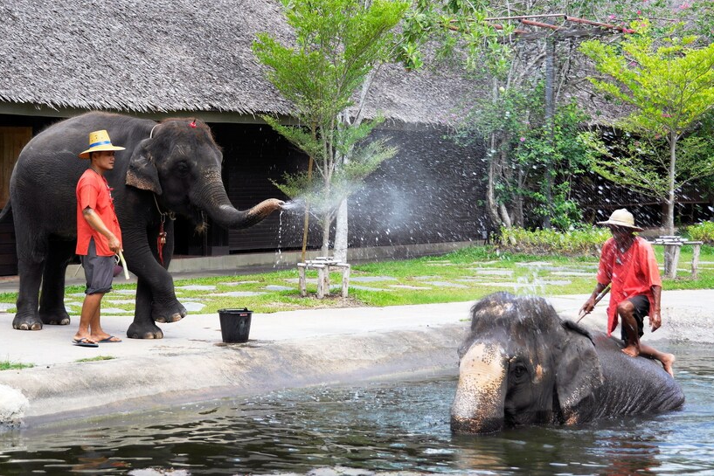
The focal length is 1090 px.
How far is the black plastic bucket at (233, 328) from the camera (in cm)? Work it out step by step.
Edges: (235, 308), (235, 343)
Actual size ≈ 30.7 cm
Size in the image = 343 − 308 = 35 px
Distance = focal length × actual size ÷ size in the image = 1090 × 30.7 ÷ 35 = 956.1 cm
